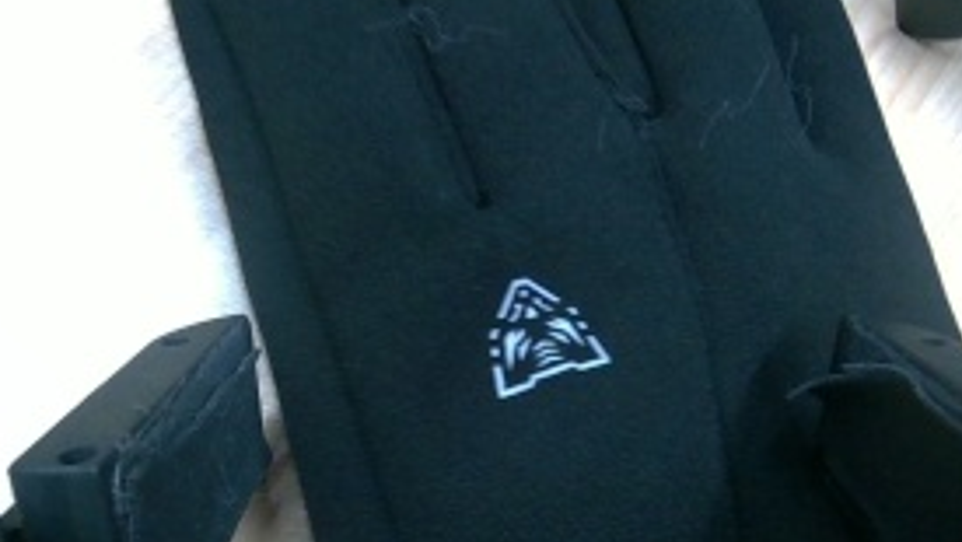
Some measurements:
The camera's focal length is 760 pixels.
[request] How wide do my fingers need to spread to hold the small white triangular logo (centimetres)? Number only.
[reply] 1.2
